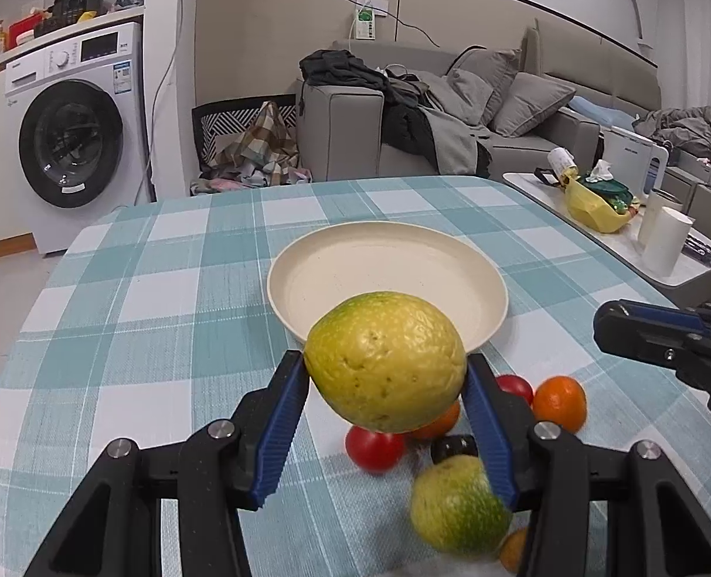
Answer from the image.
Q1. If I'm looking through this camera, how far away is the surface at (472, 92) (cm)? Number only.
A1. 143.9

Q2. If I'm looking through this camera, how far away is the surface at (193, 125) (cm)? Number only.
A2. 168.6

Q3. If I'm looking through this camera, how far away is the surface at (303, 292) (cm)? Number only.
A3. 32.2

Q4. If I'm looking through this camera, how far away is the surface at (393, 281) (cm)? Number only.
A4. 34.1

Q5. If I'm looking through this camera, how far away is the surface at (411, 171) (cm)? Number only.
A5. 132.4

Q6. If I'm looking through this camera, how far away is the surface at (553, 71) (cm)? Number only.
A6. 185.4

